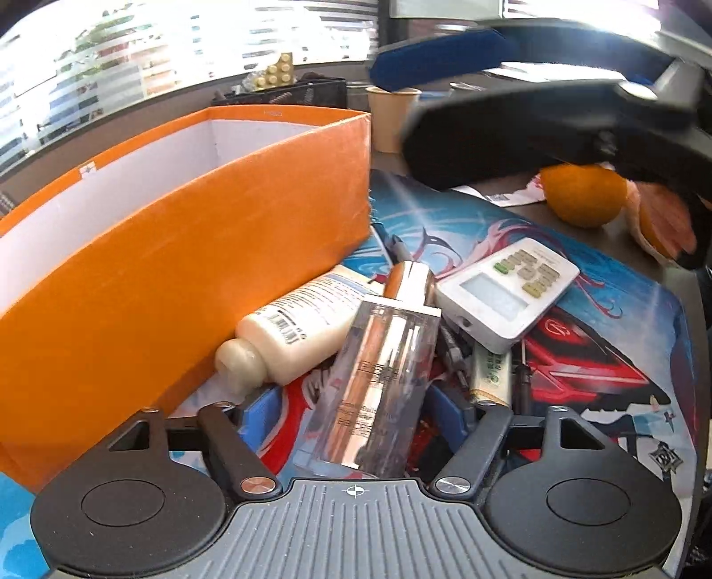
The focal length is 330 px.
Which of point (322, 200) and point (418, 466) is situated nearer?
point (418, 466)

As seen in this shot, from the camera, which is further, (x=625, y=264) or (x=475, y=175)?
(x=625, y=264)

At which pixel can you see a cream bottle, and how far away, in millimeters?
(303, 325), 155 millimeters

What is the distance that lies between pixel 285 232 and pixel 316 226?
1.07 inches

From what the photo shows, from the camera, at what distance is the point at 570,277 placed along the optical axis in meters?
0.21

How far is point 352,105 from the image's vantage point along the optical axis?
1.616ft

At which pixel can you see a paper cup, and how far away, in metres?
(392, 116), 0.396 metres

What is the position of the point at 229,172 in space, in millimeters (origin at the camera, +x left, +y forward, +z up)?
(56, 124, 57)

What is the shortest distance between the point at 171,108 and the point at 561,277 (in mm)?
482

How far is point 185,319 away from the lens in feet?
0.44

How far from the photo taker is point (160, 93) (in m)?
0.31

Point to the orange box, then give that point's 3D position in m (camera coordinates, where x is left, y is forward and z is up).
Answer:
(178,276), at (0.075, 0.123, 0.014)

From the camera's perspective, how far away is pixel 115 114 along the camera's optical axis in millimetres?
276

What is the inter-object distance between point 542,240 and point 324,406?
263mm

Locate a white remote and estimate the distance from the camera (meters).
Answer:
(507, 290), 0.193 meters

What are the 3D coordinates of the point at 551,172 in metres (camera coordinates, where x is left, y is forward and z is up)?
(-0.194, 0.286, 0.142)

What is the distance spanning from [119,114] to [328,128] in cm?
33.9

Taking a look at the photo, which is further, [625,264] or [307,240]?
[625,264]

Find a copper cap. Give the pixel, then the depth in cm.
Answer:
(410,283), 16.8 cm

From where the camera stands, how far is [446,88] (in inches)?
20.44

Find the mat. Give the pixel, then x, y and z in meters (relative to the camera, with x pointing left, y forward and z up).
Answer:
[601, 356], at (-0.160, 0.183, -0.031)

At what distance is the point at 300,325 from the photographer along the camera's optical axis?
155 mm

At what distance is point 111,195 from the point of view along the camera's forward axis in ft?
0.73
